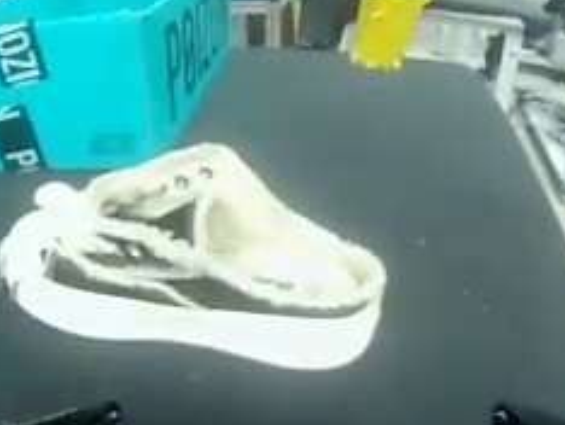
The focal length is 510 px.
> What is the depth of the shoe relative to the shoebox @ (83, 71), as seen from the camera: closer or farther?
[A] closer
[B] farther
[A]
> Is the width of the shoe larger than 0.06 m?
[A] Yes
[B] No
[A]
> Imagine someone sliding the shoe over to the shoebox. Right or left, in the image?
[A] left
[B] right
[A]
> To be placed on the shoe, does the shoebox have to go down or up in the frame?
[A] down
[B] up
[A]
